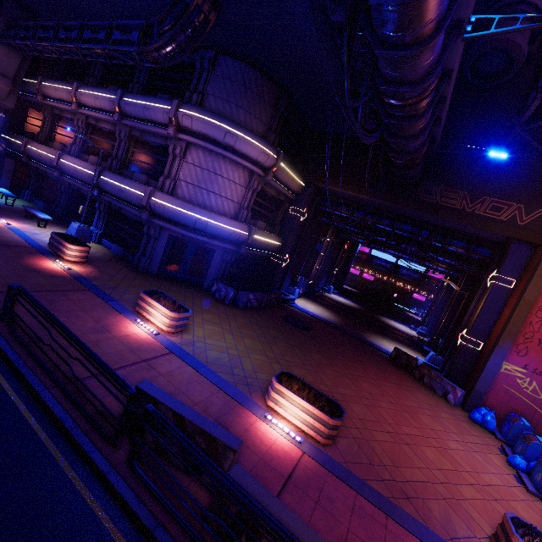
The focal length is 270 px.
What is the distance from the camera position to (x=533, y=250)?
47.5 ft

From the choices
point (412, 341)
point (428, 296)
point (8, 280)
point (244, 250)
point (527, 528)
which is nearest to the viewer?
point (527, 528)

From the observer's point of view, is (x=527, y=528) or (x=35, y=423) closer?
(x=35, y=423)

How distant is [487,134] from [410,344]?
16.8 m

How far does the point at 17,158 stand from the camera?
77.4 ft

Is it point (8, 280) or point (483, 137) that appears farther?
point (483, 137)

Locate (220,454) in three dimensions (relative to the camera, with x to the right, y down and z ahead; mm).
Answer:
(-955, 3475, 5137)

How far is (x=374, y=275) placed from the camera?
64625mm

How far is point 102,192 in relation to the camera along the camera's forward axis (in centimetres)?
1694

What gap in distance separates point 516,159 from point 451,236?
5897mm

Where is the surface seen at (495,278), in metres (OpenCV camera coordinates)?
(12.58, 0.40, 15.16)

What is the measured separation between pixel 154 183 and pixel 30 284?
8.51 m

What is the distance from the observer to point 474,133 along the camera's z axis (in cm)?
1588

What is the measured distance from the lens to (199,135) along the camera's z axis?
14.1m

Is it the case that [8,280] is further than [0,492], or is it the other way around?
[8,280]

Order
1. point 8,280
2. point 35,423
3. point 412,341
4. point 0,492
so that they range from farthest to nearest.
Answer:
1. point 412,341
2. point 8,280
3. point 35,423
4. point 0,492

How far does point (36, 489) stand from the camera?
4.26 meters

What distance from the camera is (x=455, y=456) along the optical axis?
9273 millimetres

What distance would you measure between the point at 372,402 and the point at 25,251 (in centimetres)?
1657

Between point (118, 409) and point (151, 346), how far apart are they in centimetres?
291

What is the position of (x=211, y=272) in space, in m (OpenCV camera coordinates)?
(-3.69, 0.08, 16.77)

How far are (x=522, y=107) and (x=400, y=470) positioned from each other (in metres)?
19.3

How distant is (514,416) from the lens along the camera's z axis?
1226cm
